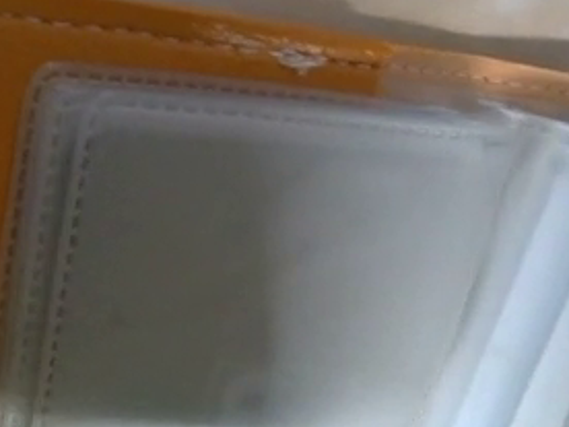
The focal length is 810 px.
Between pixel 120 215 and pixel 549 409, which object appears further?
pixel 549 409

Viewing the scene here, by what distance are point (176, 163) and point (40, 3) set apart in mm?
22

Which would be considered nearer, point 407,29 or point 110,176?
point 110,176

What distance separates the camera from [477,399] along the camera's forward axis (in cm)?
13.1

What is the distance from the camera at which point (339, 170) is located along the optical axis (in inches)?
3.74

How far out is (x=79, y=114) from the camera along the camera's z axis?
0.076 m

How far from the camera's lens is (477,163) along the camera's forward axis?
4.18 inches

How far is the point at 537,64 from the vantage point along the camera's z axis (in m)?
0.118

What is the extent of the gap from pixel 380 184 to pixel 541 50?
35 mm

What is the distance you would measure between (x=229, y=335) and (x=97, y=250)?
0.071 feet

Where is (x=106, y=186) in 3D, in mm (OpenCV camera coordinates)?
(-18, -3, 81)

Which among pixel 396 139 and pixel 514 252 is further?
pixel 514 252

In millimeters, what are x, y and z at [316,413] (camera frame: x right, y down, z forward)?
(4, 27, 111)

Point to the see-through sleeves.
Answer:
(244, 291)

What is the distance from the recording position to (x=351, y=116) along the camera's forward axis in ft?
0.304

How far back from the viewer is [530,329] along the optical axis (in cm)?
12.9

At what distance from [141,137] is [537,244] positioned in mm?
65

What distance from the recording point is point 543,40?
0.117 m
